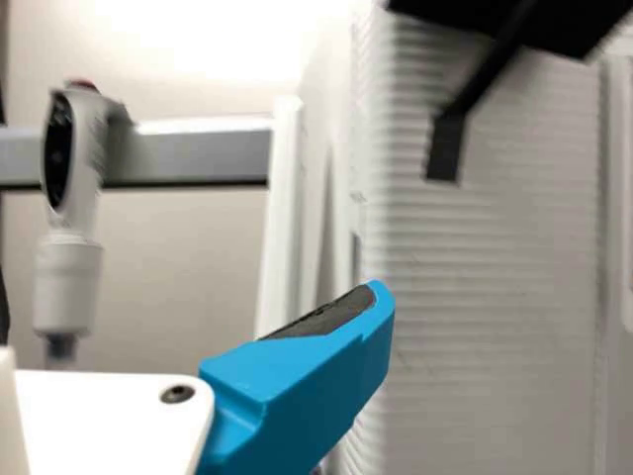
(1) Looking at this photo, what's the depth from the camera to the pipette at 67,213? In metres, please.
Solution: 0.278 m
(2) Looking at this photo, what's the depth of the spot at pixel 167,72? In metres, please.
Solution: 1.042 m
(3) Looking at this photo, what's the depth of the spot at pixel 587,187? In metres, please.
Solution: 0.224 m
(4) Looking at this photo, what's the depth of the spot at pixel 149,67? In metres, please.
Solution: 1.050 m
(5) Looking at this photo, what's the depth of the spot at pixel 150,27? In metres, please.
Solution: 1.054 m
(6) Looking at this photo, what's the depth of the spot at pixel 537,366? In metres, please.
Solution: 0.218 m
